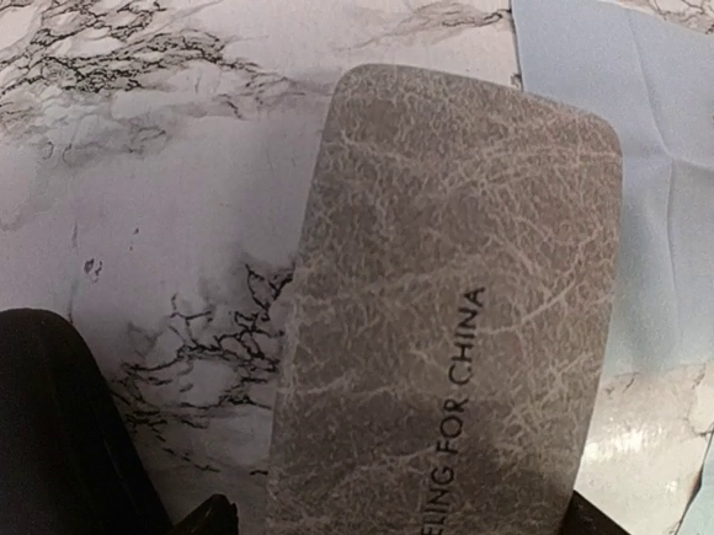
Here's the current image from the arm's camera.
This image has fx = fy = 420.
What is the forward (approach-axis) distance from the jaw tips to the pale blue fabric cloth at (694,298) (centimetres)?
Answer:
Approximately 4.3 cm
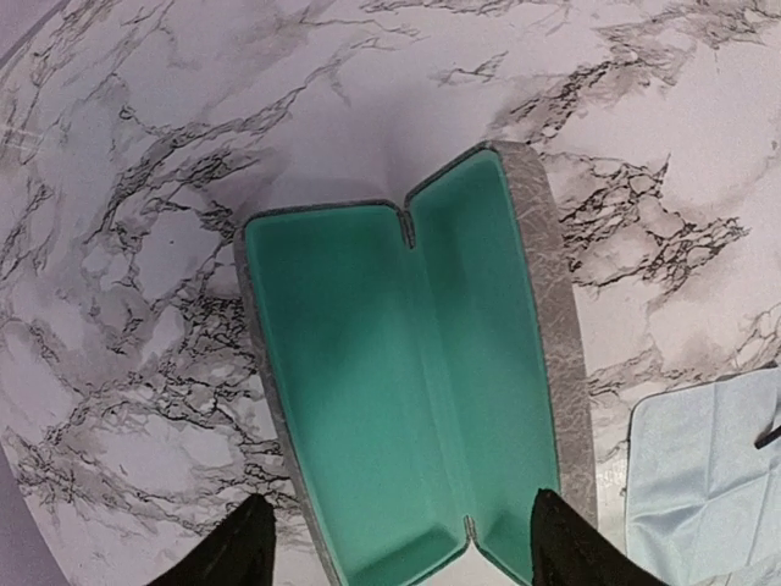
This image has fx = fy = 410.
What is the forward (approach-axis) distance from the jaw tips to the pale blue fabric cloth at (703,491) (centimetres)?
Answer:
Approximately 4.4 cm
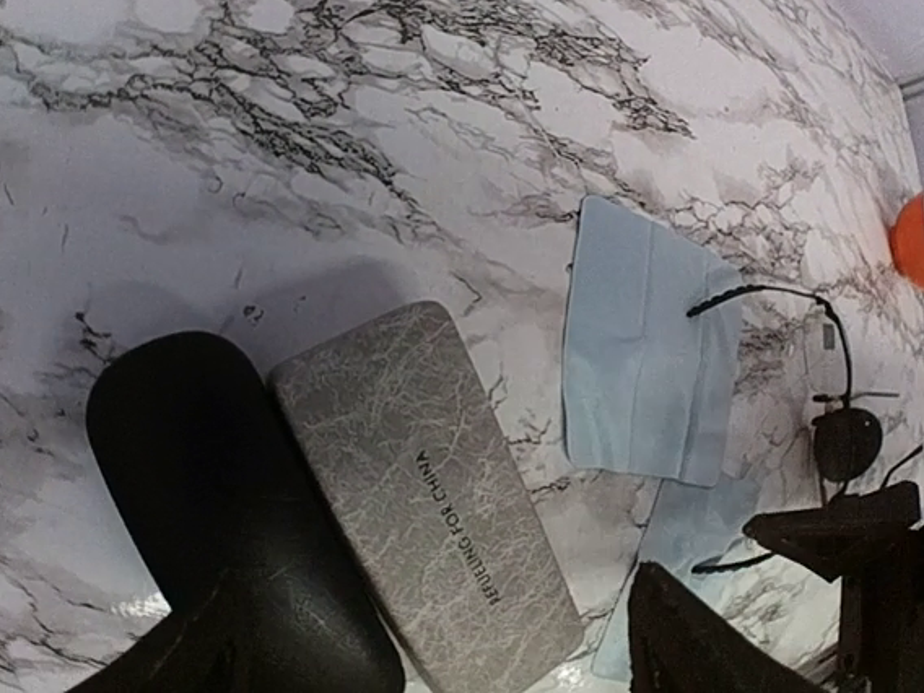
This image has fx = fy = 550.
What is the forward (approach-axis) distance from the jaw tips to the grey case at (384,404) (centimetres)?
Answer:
Approximately 8.4 cm
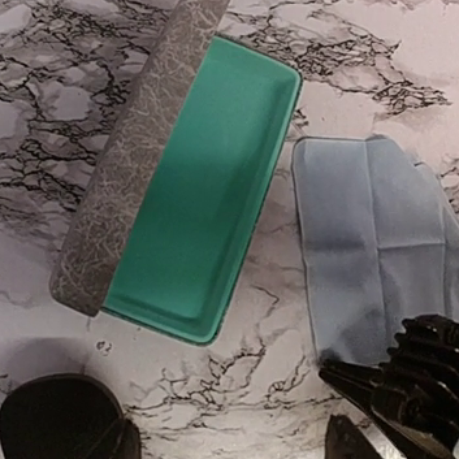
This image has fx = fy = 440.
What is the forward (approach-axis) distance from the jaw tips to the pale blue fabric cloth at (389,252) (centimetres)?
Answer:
Approximately 15.5 cm
